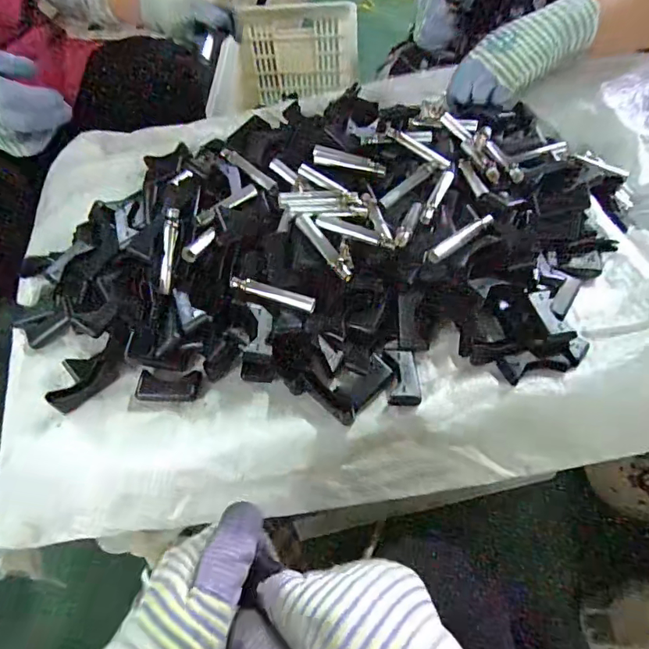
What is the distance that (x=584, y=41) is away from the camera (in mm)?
581

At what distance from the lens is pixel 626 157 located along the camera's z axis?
0.60 m

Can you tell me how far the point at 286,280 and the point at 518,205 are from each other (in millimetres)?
256

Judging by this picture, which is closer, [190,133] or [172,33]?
[190,133]

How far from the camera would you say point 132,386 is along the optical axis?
1.463 ft

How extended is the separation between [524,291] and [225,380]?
0.29 m

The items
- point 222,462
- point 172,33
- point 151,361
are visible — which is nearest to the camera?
point 222,462

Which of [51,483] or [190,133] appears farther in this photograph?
[190,133]

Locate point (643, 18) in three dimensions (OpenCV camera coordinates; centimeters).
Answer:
(41.7, -40.0, 62.1)

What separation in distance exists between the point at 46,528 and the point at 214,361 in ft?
0.65

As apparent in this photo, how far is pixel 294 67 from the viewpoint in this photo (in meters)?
1.25

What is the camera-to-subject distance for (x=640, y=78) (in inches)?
25.70

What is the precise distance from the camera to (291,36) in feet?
3.96

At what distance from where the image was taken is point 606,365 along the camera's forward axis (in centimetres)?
43.9

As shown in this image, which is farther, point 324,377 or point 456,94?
point 456,94

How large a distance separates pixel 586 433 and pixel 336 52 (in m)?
1.12

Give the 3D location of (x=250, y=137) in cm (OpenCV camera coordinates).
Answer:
(-9.4, -23.7, 59.7)

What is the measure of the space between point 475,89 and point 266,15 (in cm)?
81.8

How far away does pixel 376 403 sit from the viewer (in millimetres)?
430

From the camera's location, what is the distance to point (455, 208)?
502 millimetres

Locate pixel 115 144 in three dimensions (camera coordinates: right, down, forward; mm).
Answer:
(-289, -248, 651)

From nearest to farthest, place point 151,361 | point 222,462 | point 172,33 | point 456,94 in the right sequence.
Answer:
point 222,462 → point 151,361 → point 456,94 → point 172,33

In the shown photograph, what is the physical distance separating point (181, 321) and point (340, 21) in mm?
1030
